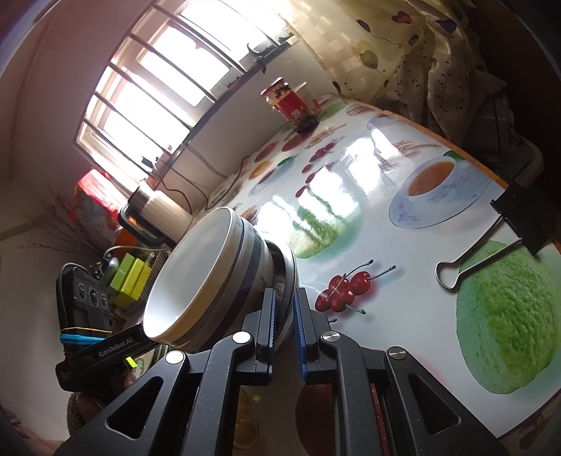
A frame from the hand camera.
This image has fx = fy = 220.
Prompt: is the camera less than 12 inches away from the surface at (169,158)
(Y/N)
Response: N

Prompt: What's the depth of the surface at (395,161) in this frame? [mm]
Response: 188

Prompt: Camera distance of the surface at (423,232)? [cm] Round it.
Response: 13

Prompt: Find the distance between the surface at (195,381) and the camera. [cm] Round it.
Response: 6

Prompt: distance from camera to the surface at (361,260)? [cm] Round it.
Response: 16

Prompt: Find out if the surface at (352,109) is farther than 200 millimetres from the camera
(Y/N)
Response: Y

